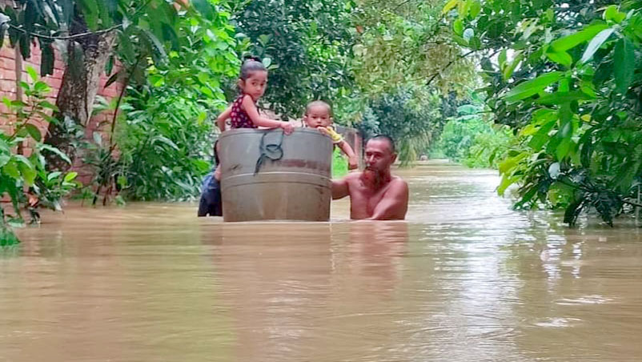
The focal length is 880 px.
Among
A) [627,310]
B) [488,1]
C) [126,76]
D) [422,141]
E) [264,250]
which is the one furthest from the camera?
[422,141]

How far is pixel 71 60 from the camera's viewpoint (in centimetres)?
429

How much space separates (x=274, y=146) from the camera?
5.48 meters

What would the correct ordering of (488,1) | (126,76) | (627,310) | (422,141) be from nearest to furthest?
(627,310)
(488,1)
(126,76)
(422,141)

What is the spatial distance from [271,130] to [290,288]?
127 inches

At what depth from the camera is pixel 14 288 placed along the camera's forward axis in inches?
91.6

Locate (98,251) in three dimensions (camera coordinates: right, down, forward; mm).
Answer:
(-863, 274, 3396)

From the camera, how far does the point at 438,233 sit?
173 inches

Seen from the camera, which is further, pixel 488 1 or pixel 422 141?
pixel 422 141

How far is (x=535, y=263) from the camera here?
9.58ft

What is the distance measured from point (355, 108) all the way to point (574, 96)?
13.0 meters

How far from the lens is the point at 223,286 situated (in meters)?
2.36

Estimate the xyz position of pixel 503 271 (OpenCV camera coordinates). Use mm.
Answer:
(554, 275, 2658)

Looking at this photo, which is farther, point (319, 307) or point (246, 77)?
point (246, 77)

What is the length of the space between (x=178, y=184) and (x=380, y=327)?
6858 millimetres

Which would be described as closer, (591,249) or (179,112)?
(591,249)

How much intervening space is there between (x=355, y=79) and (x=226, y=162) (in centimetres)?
623

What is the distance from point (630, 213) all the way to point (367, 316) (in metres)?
3.97

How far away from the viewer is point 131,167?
817 cm

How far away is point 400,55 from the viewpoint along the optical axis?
34.2ft

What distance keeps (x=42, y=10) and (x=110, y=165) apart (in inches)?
168

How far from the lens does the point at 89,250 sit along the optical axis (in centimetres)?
347

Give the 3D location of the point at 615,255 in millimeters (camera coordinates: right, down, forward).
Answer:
(1069, 272, 3189)
